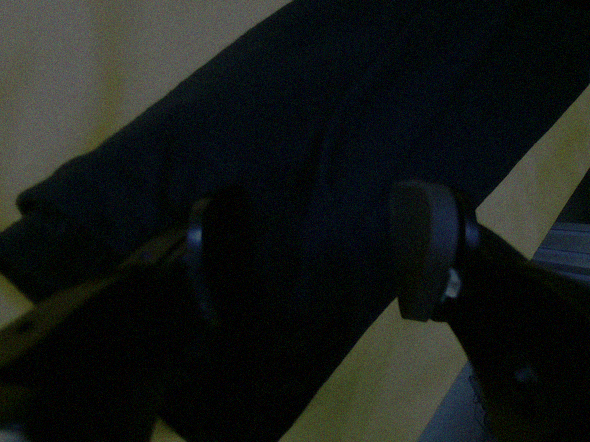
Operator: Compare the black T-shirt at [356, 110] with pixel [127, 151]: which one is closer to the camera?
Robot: Pixel [127, 151].
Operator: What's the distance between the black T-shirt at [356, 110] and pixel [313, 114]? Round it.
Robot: About 3 centimeters.
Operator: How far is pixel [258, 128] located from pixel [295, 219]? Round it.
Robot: About 5 centimeters.
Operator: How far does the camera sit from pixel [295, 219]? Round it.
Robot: About 17 centimeters.
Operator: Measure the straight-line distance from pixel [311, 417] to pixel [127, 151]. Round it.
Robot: About 16 centimeters.
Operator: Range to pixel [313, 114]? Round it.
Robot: About 17 centimeters.
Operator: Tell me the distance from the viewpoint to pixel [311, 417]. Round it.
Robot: About 18 centimeters.
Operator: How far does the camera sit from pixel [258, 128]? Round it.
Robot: About 16 centimeters.
